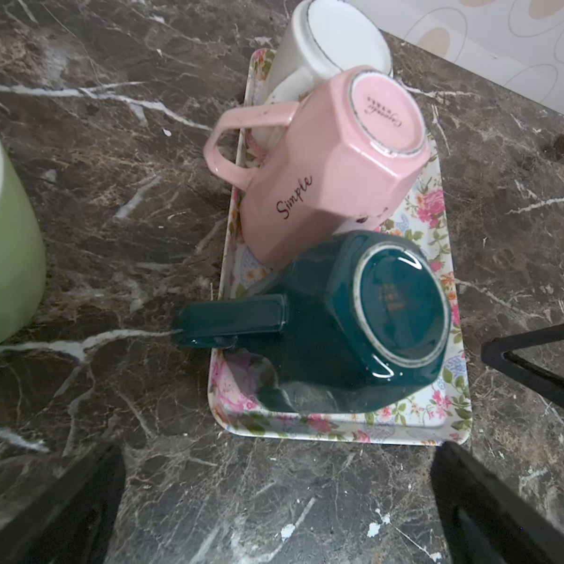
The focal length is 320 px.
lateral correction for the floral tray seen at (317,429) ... right
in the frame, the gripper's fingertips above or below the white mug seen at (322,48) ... below
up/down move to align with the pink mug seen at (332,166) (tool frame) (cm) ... up 7
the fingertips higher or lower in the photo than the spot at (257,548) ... higher
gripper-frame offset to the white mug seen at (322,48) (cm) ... right 3, then up 12, then forward 18
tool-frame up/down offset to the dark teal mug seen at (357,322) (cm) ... up 3
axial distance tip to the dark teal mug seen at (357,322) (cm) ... 3
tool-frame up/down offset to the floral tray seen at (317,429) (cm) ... down 9
